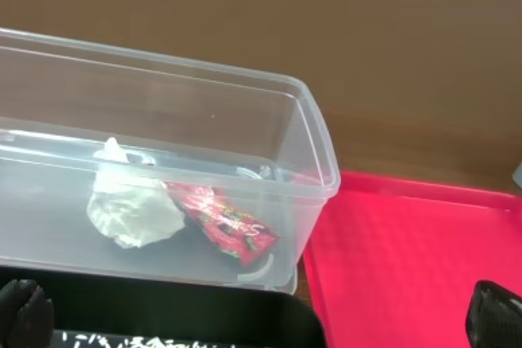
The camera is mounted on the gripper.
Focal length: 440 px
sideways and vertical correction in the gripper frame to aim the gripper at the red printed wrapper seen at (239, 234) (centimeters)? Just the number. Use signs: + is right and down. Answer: [-1.3, 10.0]
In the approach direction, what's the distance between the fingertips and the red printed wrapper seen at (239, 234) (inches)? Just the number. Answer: 6.1
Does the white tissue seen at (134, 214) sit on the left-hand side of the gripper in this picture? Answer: yes
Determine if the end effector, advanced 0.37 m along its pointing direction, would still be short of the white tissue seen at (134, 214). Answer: no
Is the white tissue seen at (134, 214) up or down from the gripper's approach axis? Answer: down
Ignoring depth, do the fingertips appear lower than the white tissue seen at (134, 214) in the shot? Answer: yes
